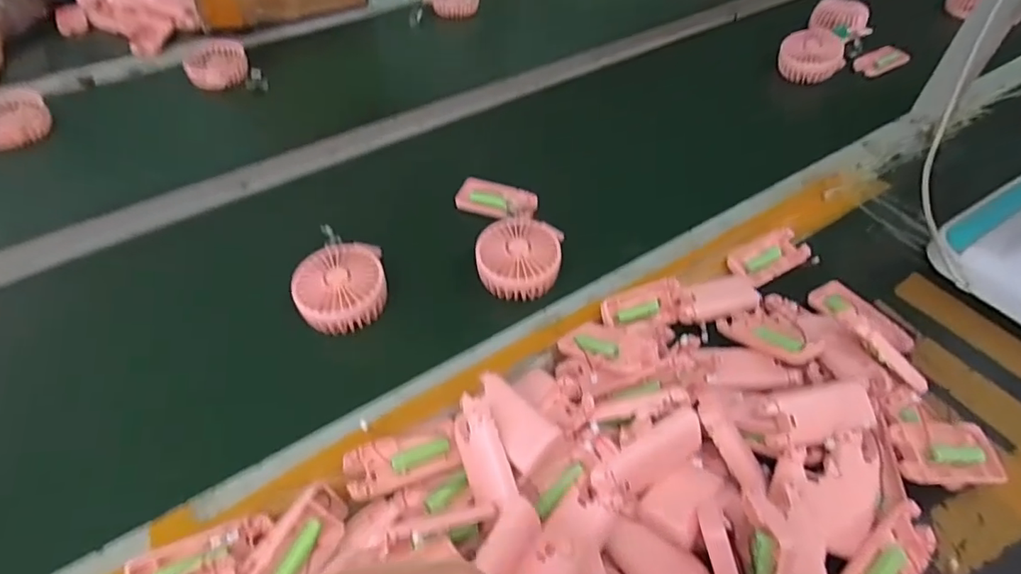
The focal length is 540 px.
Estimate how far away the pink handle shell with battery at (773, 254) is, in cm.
60.3
